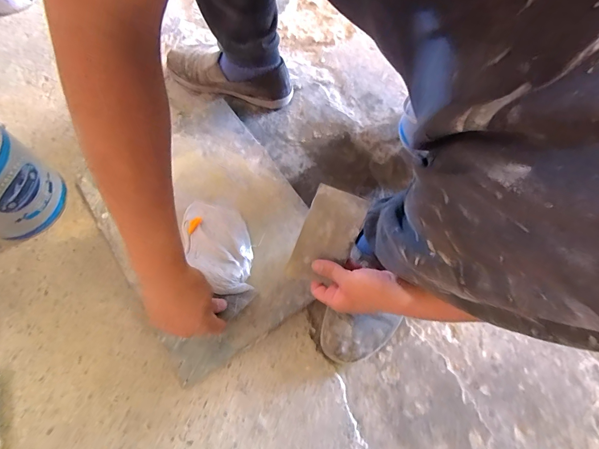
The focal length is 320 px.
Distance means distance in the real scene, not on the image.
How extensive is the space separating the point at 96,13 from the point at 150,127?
0.09 m

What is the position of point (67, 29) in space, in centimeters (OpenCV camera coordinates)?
(-17.5, -14.7, 23.6)

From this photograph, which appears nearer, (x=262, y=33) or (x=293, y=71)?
(x=262, y=33)

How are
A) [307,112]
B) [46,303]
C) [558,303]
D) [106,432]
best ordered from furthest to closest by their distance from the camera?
1. [307,112]
2. [46,303]
3. [106,432]
4. [558,303]

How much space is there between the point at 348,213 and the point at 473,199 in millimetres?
277

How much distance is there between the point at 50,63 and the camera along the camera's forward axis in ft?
2.40

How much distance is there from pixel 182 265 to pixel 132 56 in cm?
22.0

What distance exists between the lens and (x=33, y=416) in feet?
1.44

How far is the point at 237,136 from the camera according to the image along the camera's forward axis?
25.19 inches

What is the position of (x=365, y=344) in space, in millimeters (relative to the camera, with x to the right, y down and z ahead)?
(96, 178, 482)

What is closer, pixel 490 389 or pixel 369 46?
pixel 490 389

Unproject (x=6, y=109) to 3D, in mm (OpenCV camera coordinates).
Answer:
(-620, -242, 649)

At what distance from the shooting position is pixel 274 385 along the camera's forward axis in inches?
18.89

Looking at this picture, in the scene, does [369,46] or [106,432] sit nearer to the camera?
[106,432]

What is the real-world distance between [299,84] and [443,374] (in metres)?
0.62

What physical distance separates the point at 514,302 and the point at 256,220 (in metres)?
0.44

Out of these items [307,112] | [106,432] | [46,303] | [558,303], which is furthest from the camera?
[307,112]

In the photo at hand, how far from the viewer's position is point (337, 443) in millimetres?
463

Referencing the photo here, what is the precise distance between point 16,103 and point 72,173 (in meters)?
0.24

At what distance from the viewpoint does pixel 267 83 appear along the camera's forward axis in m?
0.64

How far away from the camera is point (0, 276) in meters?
0.52

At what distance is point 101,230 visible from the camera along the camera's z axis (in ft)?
1.81

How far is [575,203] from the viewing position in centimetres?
12.7
